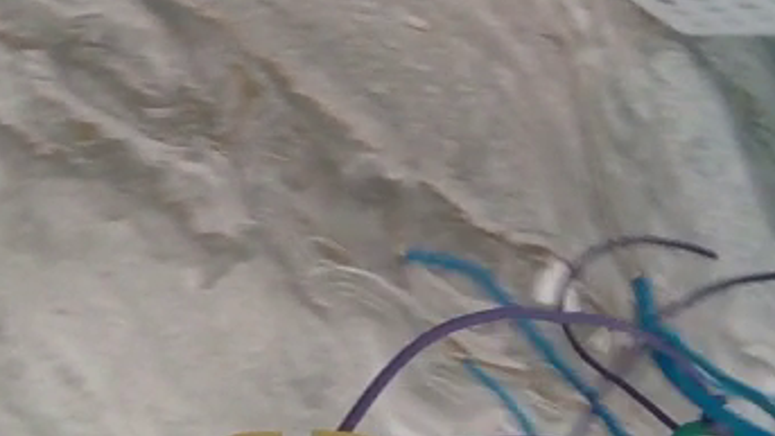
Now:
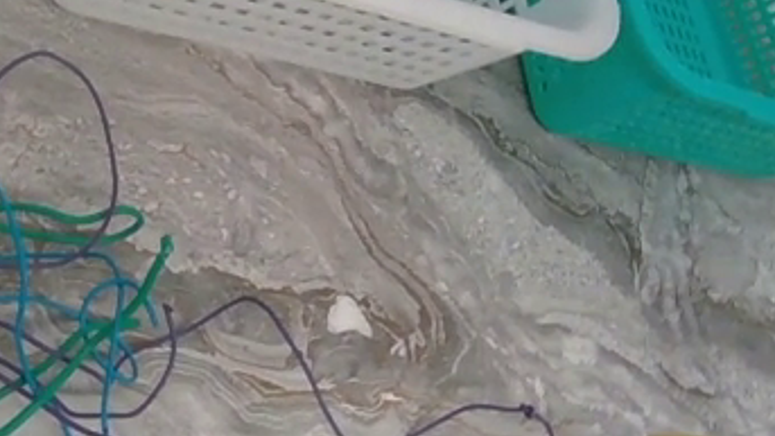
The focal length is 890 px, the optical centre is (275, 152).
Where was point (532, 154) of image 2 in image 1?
out of view
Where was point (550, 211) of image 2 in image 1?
out of view
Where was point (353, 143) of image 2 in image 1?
[607, 79]
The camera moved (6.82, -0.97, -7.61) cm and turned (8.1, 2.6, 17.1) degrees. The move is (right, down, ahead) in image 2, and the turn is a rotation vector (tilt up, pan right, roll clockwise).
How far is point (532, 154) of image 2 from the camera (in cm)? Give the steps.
Same point in image 1: out of view, so can't triangulate
Depth ≈ 48.1 cm
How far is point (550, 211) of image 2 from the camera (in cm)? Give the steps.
Same point in image 1: out of view, so can't triangulate
Depth ≈ 46.7 cm
